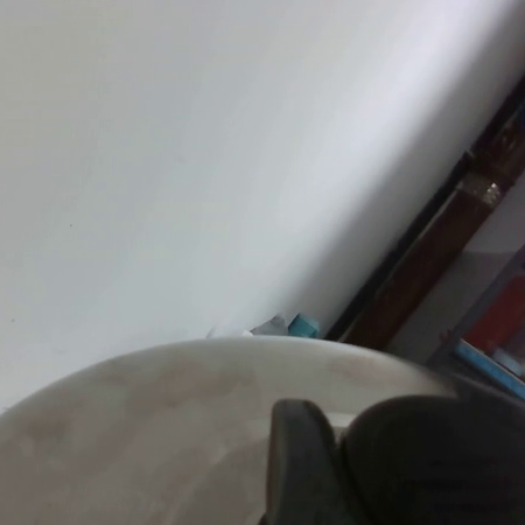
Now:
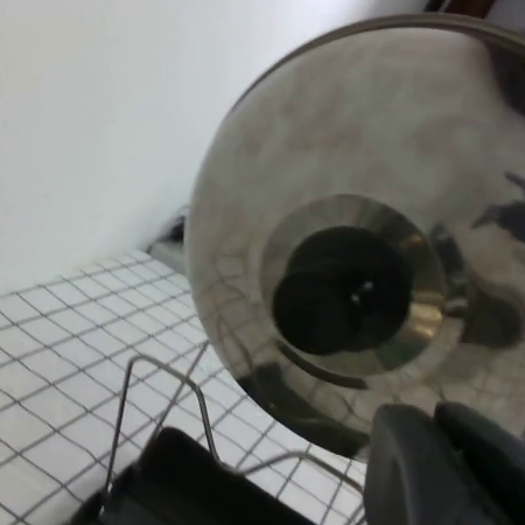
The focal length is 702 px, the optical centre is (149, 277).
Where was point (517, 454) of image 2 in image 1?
on the gripper
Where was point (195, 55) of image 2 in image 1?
[186, 218]
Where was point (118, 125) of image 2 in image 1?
[98, 268]
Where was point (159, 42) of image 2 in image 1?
[152, 199]
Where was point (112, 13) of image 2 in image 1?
[111, 163]
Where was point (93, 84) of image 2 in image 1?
[80, 224]
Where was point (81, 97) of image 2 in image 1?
[65, 234]
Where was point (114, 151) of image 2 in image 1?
[90, 292]
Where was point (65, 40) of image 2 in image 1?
[60, 178]
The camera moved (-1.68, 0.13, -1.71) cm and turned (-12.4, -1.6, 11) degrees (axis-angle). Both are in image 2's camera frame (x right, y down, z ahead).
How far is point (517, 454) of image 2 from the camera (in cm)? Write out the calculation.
Match in image 1: it moves with the camera, so can't triangulate
Estimated depth: about 9.2 cm
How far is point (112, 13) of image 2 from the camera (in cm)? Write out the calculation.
Match in image 1: (111, 163)
Lens distortion: small
With the camera's turn undone = (111, 163) rotated by (12.4, 1.6, -11) degrees = (91, 8)
Parallax in x = 91 - 112 = -21 px
Pixels from centre = 91 - 149 = -58 px
Depth = (focal length * move right - pixels from centre * move ahead) / parallax = (702 * (-1.68) - (-58) * (-1.71)) / (-21) = (-1179.36 - 99.18) / (-21) = -1278.54 / (-21) = 60.9 cm
